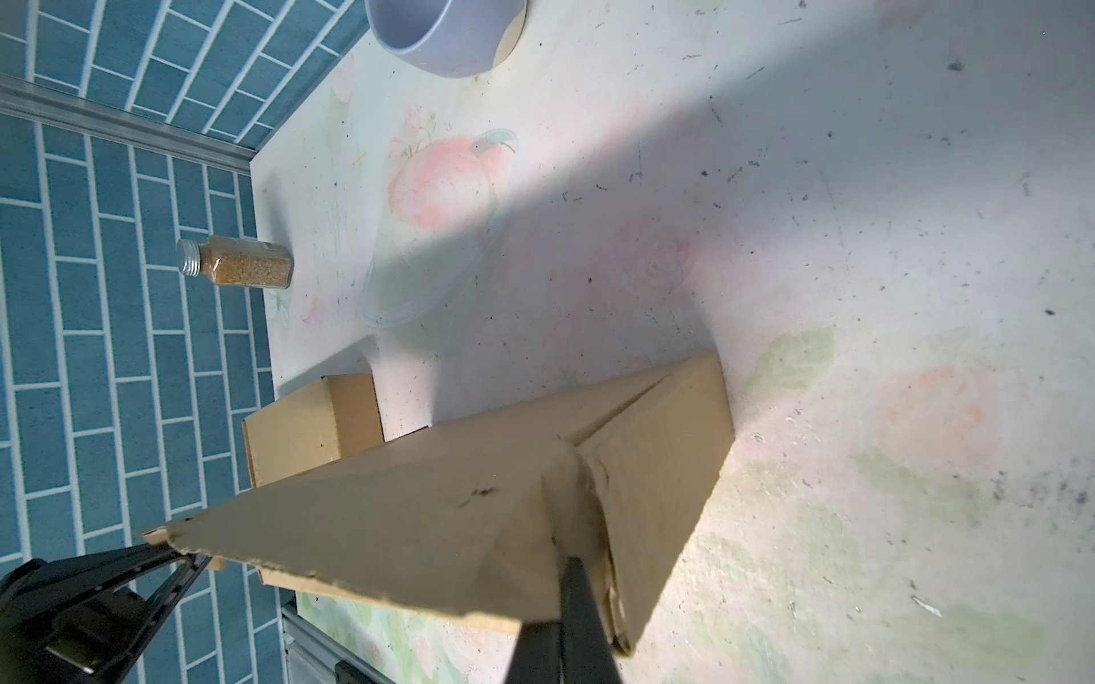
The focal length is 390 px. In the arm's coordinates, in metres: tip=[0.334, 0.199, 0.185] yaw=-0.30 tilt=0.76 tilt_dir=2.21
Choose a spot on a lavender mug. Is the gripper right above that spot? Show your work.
Lavender mug: pixel (443, 29)
Where the gripper would land: (717, 443)
Gap right in the picture ≈ -0.159 m
Gap up in the picture ≈ 0.242 m
Picture right, in the arm's axes = (cos(yaw), sin(yaw)) = (cos(-0.30), sin(-0.30)) = (0.955, -0.296)
Picture up, in the arm's axes = (-sin(yaw), cos(yaw)) = (0.296, 0.955)
Move = gap right × picture right + gap up × picture up = -0.159 × (0.955, -0.296) + 0.242 × (0.296, 0.955) = (-0.080, 0.278) m
Goal = tip + move = (0.334, 0.199) + (-0.080, 0.278) = (0.254, 0.477) m
Distance to move = √((-0.080)² + 0.278²) = 0.289 m
Lined up (within 0.02 m)? 0.289 ≥ 0.02, so no
